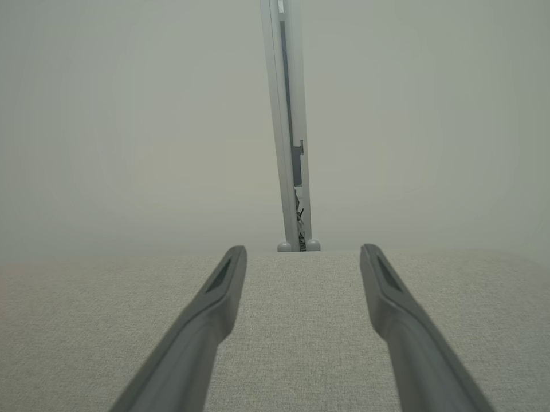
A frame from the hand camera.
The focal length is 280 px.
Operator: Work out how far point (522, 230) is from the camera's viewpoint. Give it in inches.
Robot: 25.8 inches
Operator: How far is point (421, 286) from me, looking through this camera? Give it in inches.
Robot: 12.7 inches
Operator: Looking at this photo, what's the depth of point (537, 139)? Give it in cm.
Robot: 58.8 centimeters
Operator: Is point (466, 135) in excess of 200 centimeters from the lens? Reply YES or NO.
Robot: NO
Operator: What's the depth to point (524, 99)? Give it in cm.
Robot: 56.9 centimeters
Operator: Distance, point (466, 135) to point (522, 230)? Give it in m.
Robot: 0.303 meters
